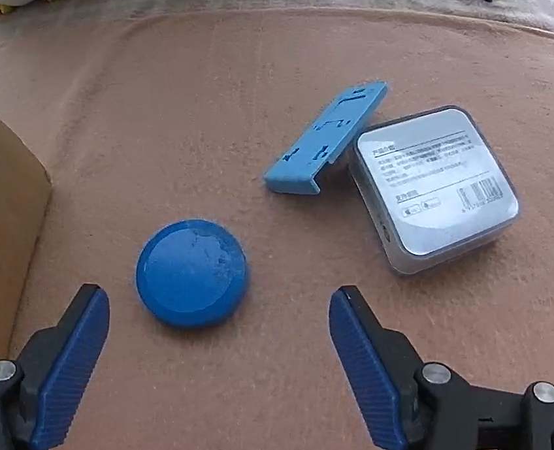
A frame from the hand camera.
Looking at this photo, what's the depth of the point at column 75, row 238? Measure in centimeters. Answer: 19.6 cm
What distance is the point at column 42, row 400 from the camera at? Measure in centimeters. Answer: 6.5 cm
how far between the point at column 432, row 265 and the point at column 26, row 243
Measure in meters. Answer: 0.201 m
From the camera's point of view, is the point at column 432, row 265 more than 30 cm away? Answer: no
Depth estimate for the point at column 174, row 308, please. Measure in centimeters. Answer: 16.7 cm
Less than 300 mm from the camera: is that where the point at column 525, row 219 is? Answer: yes
